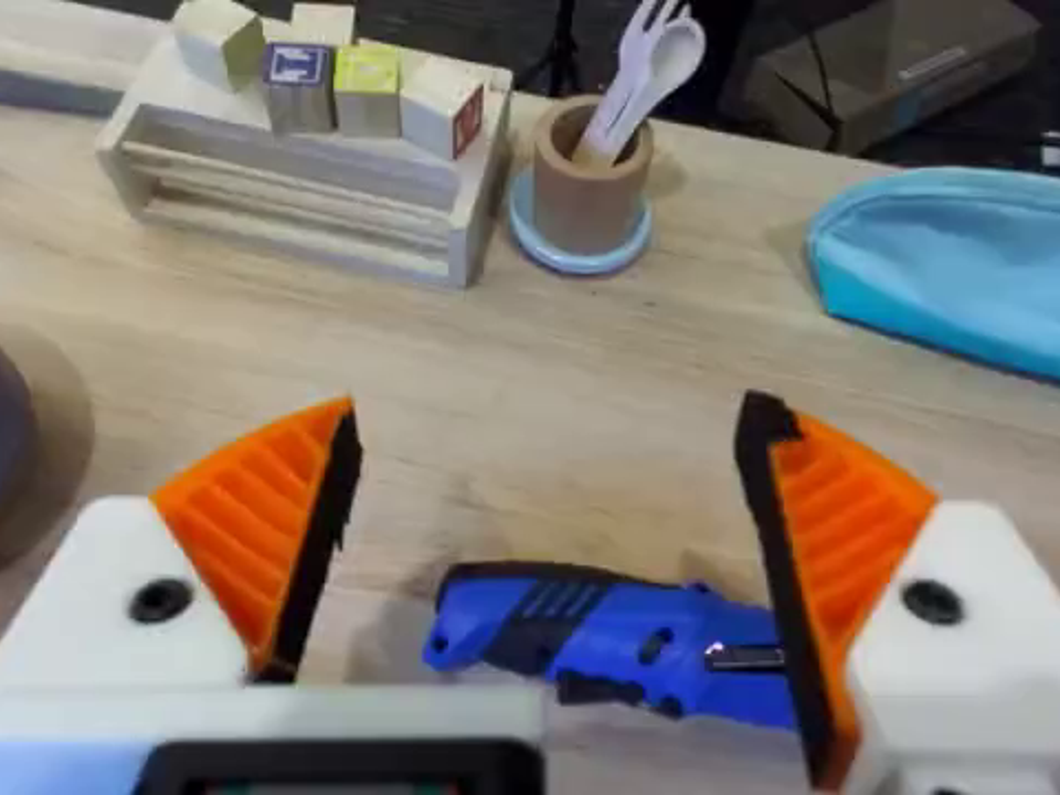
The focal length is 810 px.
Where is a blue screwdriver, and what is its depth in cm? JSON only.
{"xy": [608, 643], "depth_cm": 30.8}
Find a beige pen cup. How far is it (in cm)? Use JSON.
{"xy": [590, 186], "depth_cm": 38.6}
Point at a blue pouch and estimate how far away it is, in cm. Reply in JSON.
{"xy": [1027, 255], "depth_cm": 38.9}
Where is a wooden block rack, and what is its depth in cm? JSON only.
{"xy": [310, 142], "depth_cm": 39.7}
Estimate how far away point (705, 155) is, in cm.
48.9
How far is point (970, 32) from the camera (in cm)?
176.0
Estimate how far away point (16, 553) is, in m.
0.345
